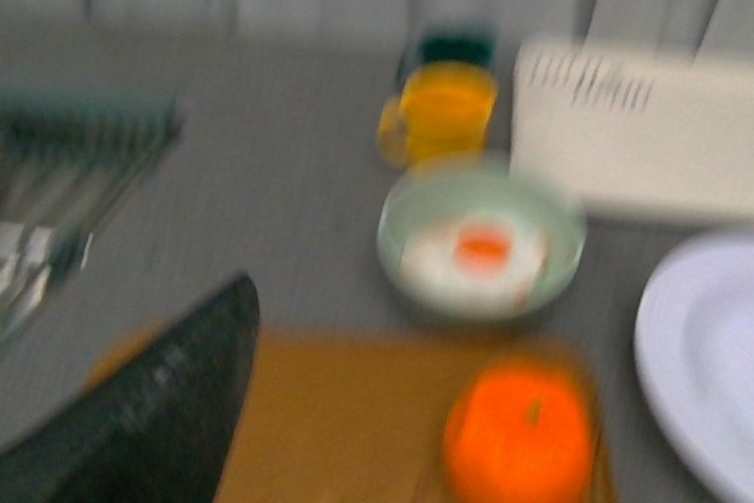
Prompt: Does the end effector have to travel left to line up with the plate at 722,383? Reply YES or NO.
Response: NO

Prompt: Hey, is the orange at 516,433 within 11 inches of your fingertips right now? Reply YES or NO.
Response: YES

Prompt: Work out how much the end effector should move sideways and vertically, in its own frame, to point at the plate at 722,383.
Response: right: 6 inches, down: 10 inches

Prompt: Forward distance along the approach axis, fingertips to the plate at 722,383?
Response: around 8 inches

